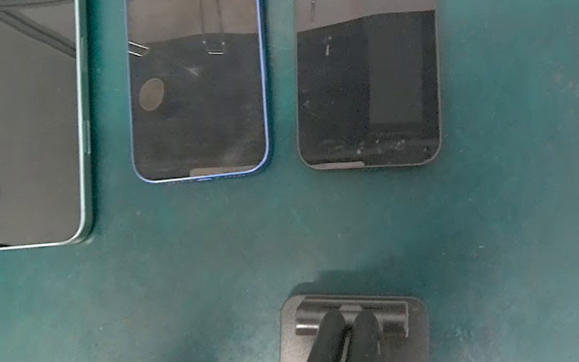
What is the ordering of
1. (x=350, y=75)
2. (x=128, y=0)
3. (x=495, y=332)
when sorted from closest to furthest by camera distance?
(x=495, y=332) < (x=350, y=75) < (x=128, y=0)

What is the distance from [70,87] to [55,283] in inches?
3.86

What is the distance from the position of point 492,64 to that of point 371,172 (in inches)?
3.11

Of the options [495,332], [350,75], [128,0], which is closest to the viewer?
[495,332]

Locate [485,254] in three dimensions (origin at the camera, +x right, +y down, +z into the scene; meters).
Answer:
(0.096, 0.034, 0.205)

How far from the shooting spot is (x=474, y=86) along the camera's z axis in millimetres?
217

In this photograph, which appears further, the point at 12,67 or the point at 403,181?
the point at 12,67

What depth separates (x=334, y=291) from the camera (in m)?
0.219

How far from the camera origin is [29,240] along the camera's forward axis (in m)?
0.254

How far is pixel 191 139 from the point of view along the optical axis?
24.2 centimetres

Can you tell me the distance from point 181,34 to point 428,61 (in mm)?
130

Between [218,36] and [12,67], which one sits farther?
[12,67]

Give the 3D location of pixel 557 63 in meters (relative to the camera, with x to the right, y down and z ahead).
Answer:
(0.133, -0.054, 0.210)

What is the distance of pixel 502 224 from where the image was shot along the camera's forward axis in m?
0.205

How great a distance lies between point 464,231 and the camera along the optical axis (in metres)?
0.209

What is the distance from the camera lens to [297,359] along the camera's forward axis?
0.211 m

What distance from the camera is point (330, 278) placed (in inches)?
8.66

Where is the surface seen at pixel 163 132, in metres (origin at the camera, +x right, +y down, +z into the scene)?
(-0.063, -0.023, 0.246)

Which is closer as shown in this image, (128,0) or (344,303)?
(344,303)

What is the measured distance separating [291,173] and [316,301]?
2.45 inches

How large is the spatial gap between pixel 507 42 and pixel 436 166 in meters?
0.069

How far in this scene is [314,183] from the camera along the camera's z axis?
0.228 meters

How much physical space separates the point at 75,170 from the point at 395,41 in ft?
0.586
